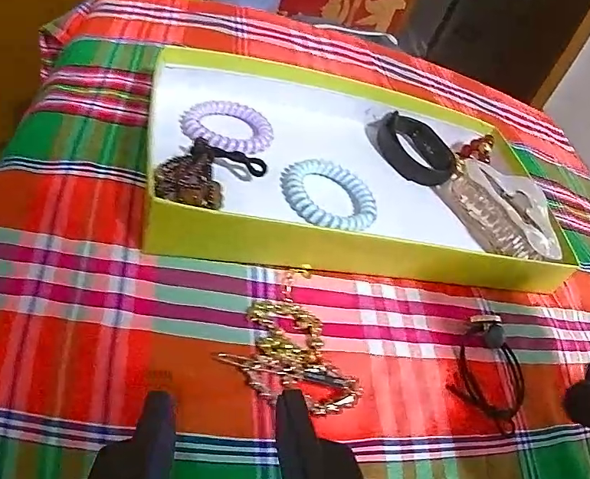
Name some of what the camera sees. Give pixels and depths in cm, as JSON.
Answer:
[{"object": "plaid tablecloth", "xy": [51, 297], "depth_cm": 17.6}]

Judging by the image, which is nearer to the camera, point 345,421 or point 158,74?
point 345,421

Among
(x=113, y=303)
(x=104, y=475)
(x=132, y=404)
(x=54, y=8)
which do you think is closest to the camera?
(x=104, y=475)

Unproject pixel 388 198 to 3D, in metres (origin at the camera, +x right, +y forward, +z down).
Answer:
(0.060, 0.297, -0.026)

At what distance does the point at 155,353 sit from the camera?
0.18 metres

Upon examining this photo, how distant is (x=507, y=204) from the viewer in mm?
288

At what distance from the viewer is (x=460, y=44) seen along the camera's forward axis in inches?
75.51

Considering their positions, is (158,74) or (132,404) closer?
(132,404)

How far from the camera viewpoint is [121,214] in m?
0.22

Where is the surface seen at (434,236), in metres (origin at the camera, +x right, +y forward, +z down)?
(0.089, 0.290, -0.003)

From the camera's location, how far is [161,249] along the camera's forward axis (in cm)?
20.6

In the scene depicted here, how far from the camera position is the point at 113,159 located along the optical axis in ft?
0.79

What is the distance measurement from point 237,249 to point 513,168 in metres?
0.26

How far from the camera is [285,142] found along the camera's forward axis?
0.30 m

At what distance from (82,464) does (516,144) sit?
47.9 centimetres

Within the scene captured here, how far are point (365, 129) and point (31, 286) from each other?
0.26m

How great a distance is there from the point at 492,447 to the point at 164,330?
169 millimetres

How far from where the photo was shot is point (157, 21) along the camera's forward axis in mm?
370
